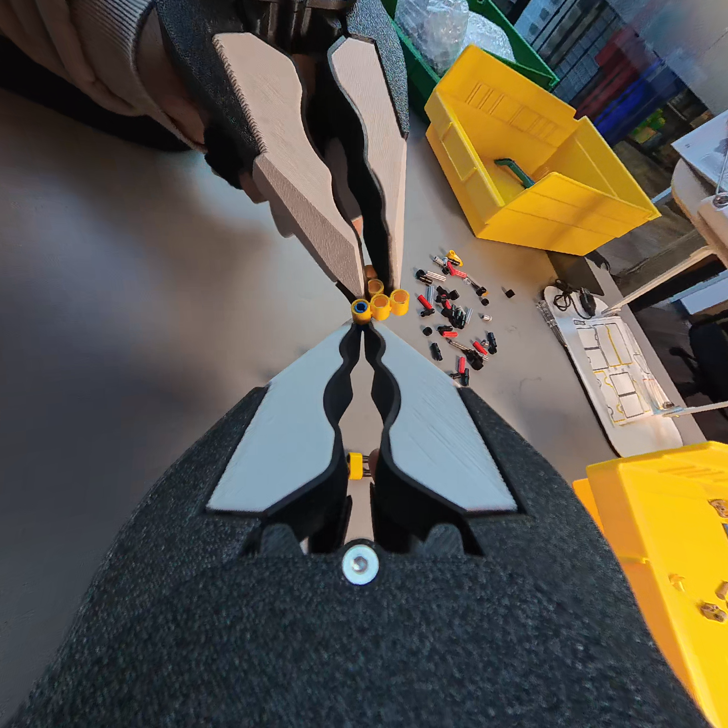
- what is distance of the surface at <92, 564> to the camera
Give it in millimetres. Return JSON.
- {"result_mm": 133}
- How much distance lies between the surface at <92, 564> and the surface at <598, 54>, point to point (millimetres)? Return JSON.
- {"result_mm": 5926}
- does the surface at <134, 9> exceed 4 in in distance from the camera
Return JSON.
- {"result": true}
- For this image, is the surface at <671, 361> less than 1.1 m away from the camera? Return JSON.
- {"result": false}
